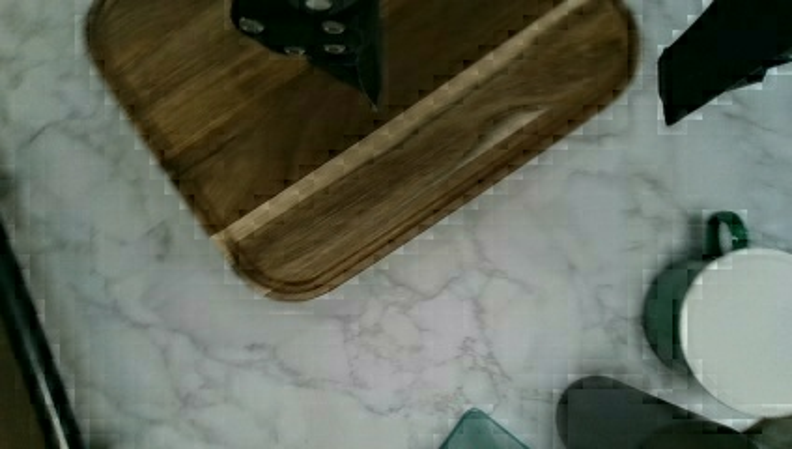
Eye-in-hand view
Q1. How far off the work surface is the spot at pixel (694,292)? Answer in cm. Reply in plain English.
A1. Its height is 8.2 cm.

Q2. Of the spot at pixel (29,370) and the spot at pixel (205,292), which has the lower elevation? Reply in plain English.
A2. The spot at pixel (205,292) is lower.

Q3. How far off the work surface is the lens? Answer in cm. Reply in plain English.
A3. It's 48.3 cm up.

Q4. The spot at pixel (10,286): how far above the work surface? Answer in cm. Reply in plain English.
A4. It's 8.3 cm up.

